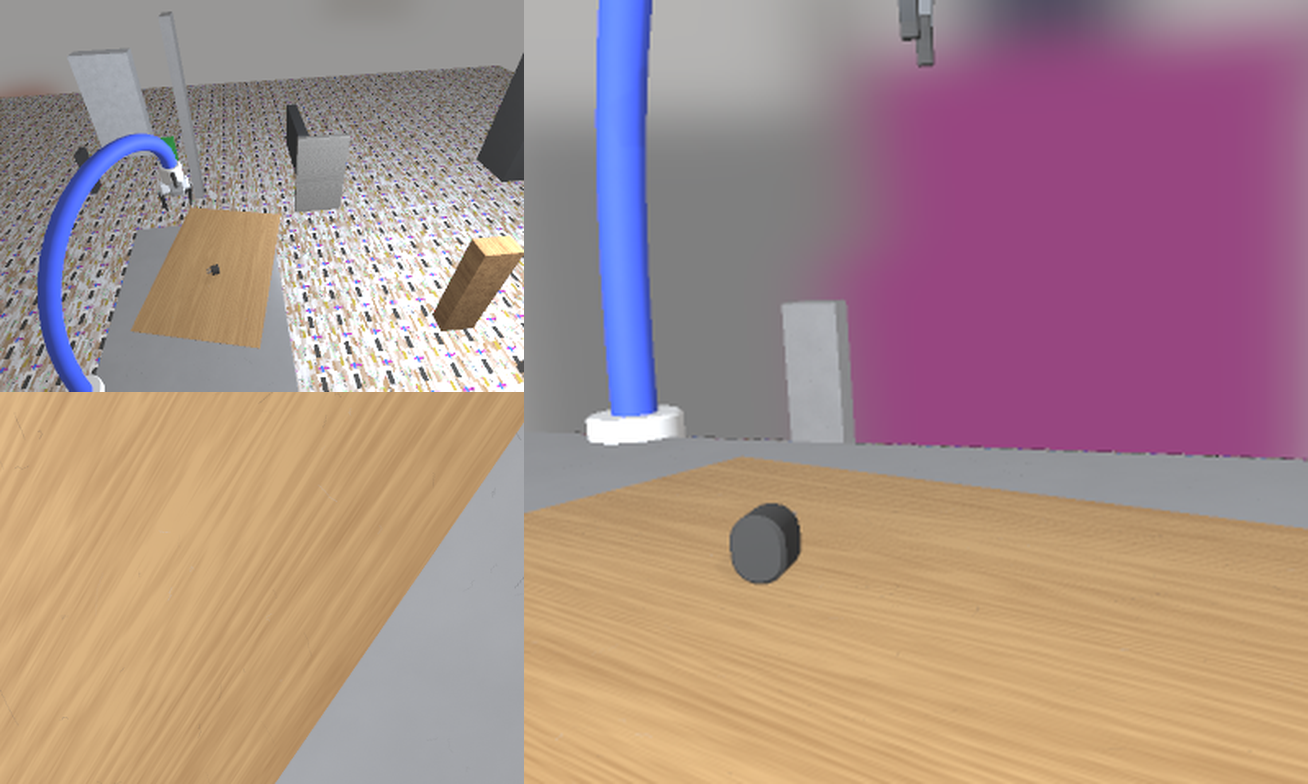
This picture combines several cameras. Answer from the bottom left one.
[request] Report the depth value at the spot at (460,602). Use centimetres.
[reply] The distance from the camera to the spot at (460,602) is 40.4 centimetres.
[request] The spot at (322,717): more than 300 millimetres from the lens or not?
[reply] Yep.
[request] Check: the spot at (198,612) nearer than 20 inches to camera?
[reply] Yep.
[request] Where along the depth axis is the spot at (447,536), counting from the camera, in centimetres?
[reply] Along the camera's viewing axis, the spot at (447,536) is 39.4 centimetres out.
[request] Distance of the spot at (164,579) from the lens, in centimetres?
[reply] The z-distance from the camera to the spot at (164,579) is 38.8 centimetres.
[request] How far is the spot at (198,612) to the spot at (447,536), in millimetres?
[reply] The 3D distance between the spot at (198,612) and the spot at (447,536) comes to 122 millimetres.
